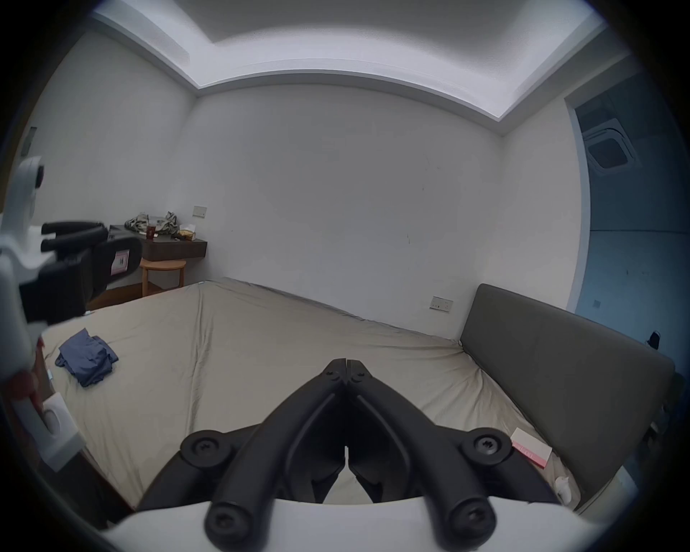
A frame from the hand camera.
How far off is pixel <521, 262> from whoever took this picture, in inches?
38.9 in.
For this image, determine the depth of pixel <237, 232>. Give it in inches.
59.6 in.
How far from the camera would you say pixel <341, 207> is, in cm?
142.2 cm.
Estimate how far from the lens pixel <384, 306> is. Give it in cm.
149.3 cm.
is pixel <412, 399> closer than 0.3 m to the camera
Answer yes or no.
No.
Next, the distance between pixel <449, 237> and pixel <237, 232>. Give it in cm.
167.5 cm.
